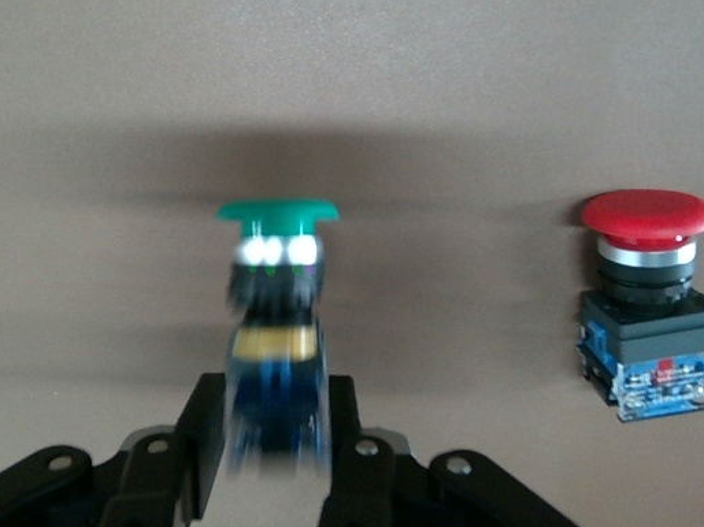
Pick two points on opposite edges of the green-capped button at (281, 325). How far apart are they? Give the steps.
True size ≈ 7.8 cm
Endpoints: (278, 201), (285, 462)
Size in pixels = sqrt((285 - 278)^2 + (462 - 201)^2) = 261 px
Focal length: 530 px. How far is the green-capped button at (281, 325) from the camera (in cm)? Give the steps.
Depth = focal length * true size / size in pixels = 530 * 7.8 / 261 = 15.8 cm
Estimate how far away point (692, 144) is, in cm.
19.1
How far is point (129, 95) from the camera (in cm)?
19.0
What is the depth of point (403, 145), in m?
0.193
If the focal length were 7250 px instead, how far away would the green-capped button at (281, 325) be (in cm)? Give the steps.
Depth = focal length * true size / size in pixels = 7250 * 7.8 / 261 = 216.7 cm
